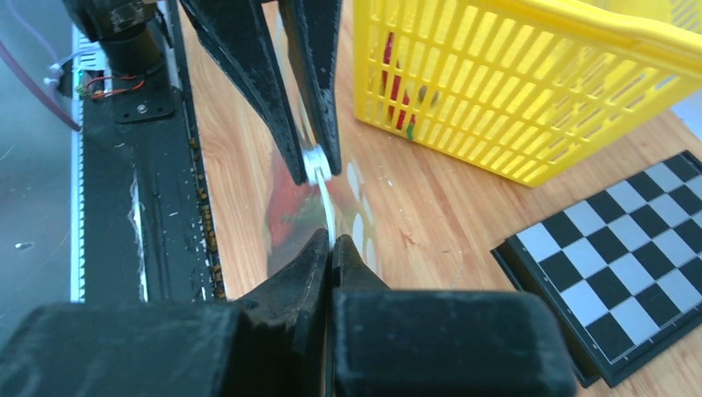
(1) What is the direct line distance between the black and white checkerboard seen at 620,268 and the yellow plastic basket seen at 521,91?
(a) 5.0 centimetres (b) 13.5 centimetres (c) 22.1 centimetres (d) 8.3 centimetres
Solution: c
